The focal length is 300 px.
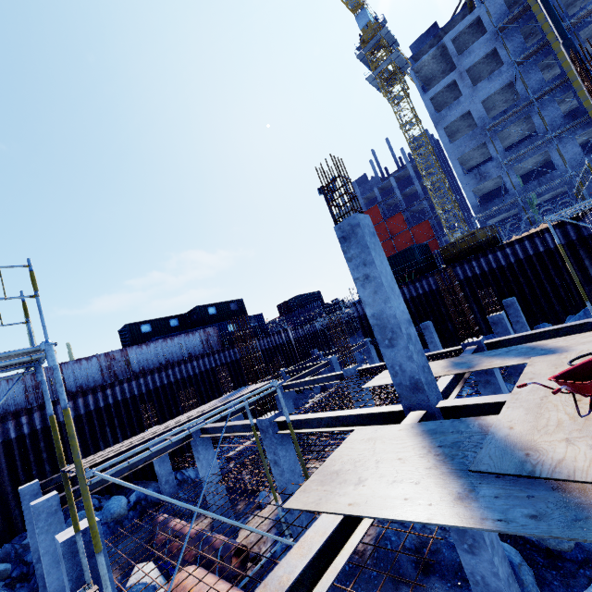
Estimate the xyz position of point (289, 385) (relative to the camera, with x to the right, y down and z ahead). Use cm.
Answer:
(-37, 474, 1572)

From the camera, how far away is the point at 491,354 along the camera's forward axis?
25.2 feet

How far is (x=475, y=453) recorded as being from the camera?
147 inches

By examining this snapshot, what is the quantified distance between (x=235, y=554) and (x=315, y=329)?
3160 cm

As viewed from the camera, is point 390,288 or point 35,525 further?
point 35,525

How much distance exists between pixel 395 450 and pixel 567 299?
1915 centimetres

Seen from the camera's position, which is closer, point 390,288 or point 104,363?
point 390,288

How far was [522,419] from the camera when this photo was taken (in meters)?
4.02

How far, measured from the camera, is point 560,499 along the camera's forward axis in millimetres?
2623

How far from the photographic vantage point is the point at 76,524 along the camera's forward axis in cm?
513

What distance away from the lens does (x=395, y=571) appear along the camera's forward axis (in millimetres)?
7730

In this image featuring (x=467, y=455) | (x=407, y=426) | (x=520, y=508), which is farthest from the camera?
(x=407, y=426)

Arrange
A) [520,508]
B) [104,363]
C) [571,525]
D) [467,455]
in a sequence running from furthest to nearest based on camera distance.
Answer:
[104,363], [467,455], [520,508], [571,525]

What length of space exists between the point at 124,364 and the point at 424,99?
137ft

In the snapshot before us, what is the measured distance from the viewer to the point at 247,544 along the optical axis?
11.1 metres

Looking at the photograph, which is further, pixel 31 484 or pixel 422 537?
pixel 31 484

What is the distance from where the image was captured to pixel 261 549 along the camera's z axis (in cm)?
1054

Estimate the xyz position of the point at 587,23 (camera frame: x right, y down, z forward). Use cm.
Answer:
(2545, -2376, 2581)

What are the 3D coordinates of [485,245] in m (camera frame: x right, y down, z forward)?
(12.97, -3.46, 20.30)

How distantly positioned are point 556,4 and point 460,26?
8.13 metres

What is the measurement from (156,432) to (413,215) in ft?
224

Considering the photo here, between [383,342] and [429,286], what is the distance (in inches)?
714

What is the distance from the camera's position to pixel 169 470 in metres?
15.5
